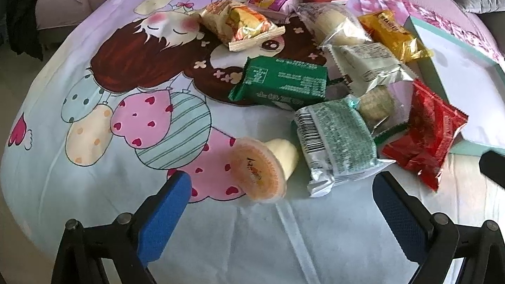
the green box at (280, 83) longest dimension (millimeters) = 67
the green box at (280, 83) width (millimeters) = 44
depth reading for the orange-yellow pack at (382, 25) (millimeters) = 232
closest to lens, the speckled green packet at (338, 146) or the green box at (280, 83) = speckled green packet
